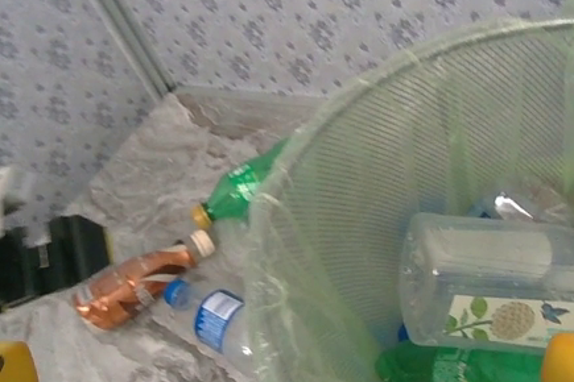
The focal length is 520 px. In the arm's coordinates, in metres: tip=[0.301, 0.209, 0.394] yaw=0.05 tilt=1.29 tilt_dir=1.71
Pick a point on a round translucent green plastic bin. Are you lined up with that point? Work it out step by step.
Round translucent green plastic bin: at (349, 274)
Spot straight below the gripper: below the picture
Error right in the picture ≈ -0.020 m
Error up in the picture ≈ 0.149 m
Picture right, in the arm's axes = (cos(yaw), sin(yaw)) = (cos(0.05), sin(0.05)) = (0.999, 0.050)
Picture up, in the arm's axes = (-sin(yaw), cos(yaw)) = (-0.050, 0.999)
Move = error right · picture right + error up · picture up = -0.020 · (0.999, 0.050) + 0.149 · (-0.050, 0.999) = (-0.027, 0.148) m
Target = tip + move = (0.301, 0.209) + (-0.027, 0.148) = (0.274, 0.357) m
Distance to move = √((-0.027)² + 0.148²) = 0.150 m
Lined up (within 0.02 m)? 0.150 ≥ 0.02, so no
